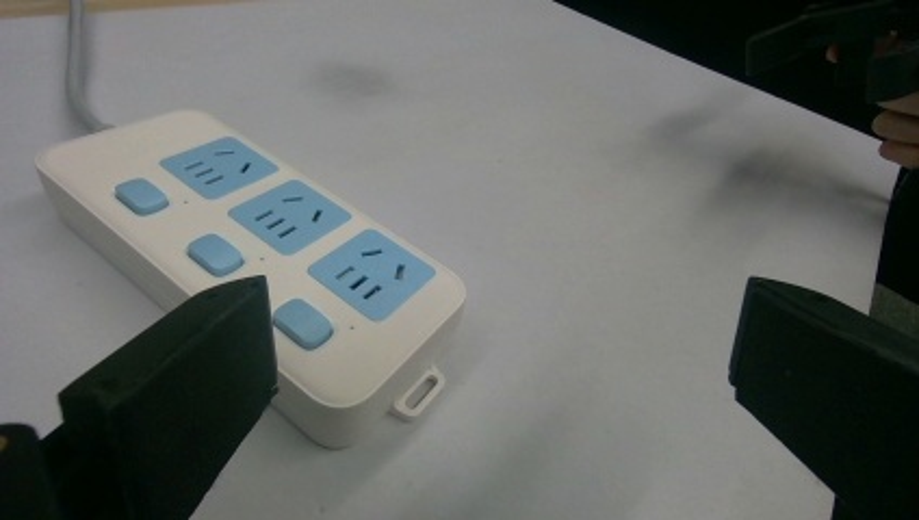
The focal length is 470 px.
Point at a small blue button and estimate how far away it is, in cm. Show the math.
Position in the image: (302, 321)
Edge pixels: (290, 338), (314, 310)
Apparent size = sqrt((314 - 290)**2 + (338 - 310)**2) = 37 px
Real size ~ 1.1 cm
Distance from the camera = focal length * real size / apparent size = 470 * 1.1 / 37 = 14.0 cm
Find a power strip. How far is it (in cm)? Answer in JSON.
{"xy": [200, 213], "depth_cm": 17.4}
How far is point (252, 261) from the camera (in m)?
0.163
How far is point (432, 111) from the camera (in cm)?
32.6
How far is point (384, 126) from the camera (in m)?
0.300
